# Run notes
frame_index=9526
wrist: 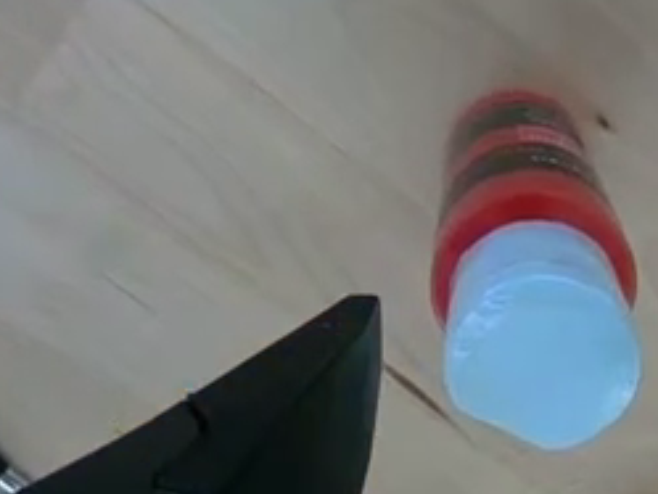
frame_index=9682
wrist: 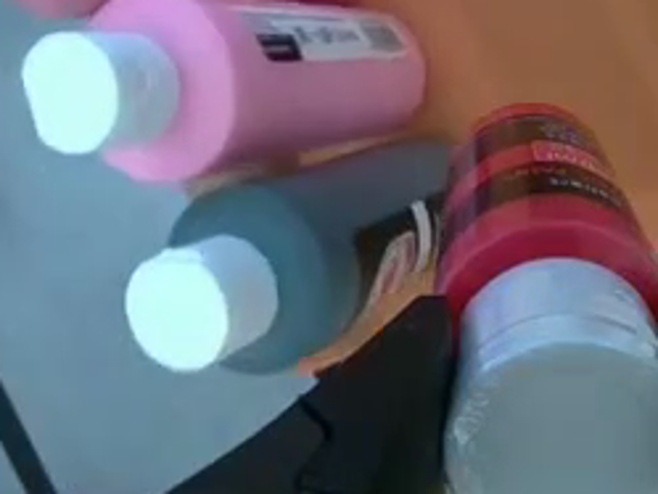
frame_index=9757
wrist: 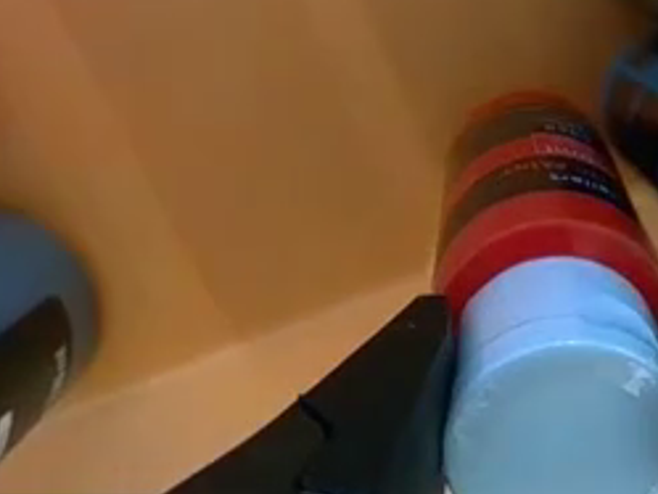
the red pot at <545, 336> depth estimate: 0.08 m
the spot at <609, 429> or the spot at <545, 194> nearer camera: the spot at <609, 429>
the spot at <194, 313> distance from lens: 0.20 m
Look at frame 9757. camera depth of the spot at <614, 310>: 0.09 m
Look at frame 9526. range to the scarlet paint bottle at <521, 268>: 0.11 m
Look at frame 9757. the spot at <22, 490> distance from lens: 0.23 m
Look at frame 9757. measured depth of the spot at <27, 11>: 0.19 m
